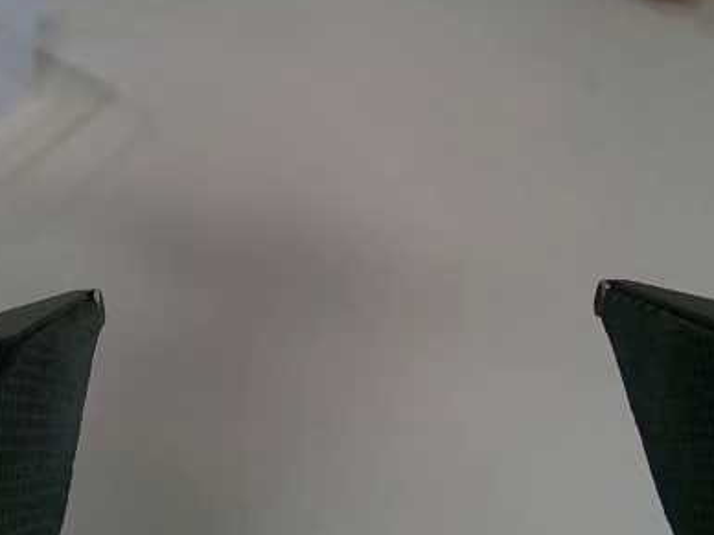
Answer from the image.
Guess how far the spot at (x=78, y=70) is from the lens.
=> 34.4 cm
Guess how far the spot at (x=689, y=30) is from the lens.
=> 52.3 cm
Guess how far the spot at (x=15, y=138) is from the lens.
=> 31.2 cm
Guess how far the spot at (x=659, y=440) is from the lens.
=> 9.1 cm
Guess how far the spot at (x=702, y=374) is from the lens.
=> 8.2 cm
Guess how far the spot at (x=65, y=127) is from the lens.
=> 32.3 cm
